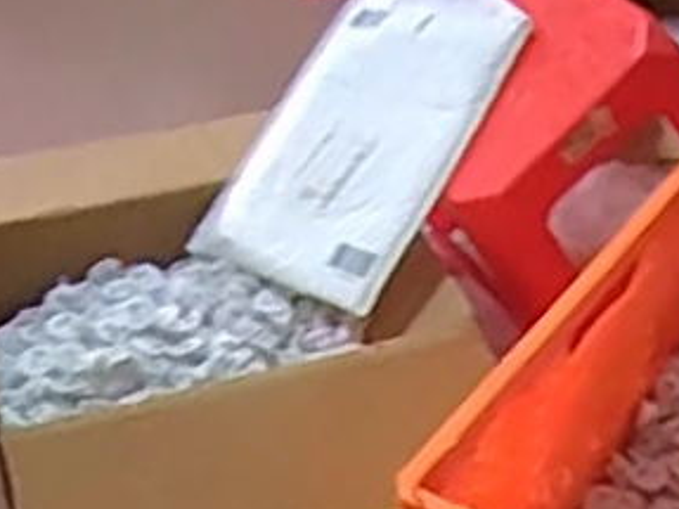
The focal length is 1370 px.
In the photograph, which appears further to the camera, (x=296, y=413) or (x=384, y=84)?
(x=384, y=84)

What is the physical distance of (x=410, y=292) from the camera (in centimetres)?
122.3

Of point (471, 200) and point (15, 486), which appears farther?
point (471, 200)

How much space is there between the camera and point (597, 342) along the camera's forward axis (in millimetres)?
1081

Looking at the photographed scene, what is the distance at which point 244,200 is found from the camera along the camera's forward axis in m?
1.33

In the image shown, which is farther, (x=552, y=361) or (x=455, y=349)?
(x=455, y=349)

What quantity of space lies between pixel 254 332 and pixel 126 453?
175 mm

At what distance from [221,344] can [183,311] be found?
50mm

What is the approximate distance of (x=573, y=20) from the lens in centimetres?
122.2

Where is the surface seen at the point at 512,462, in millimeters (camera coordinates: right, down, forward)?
(130, 157, 1025)

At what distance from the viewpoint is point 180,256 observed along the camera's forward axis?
134.9 cm

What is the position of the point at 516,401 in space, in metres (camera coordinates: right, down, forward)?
(0.127, 0.105, 0.975)

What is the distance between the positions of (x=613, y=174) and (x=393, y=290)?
37.1 centimetres

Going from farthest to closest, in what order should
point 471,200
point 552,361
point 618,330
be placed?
point 471,200
point 618,330
point 552,361

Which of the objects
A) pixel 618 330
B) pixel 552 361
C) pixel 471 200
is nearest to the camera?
pixel 552 361

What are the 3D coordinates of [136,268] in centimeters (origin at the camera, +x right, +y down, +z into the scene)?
(-19.3, 1.4, 131.7)

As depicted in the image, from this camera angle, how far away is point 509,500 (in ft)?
3.44

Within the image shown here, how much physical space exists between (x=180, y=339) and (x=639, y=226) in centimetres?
41.9

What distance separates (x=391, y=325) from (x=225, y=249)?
196mm

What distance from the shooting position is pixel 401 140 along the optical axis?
1.25 m

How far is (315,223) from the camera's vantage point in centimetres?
124.8

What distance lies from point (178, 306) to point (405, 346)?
0.22 meters

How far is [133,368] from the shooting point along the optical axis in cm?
118.3
